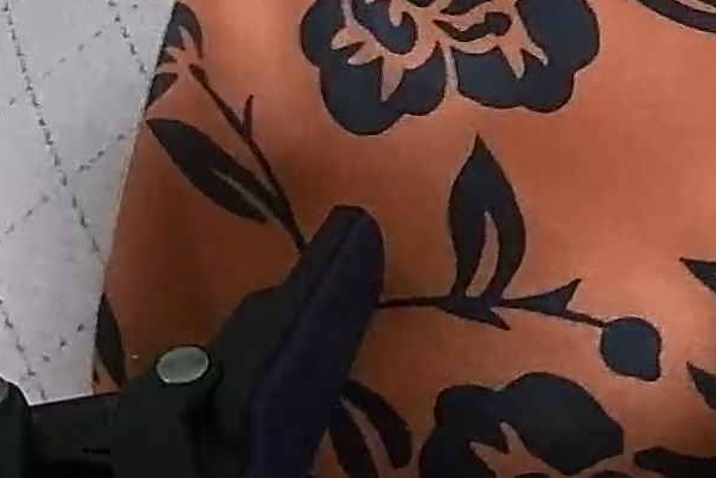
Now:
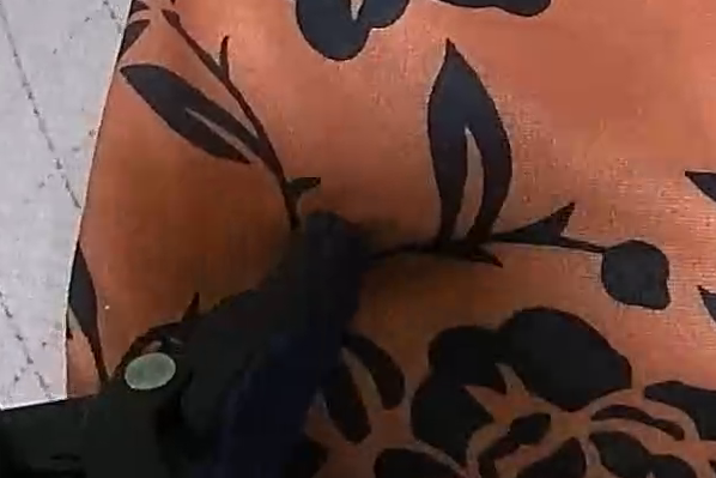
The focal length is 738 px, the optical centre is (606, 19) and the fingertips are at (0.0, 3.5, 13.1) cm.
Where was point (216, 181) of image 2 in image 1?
[237, 239]
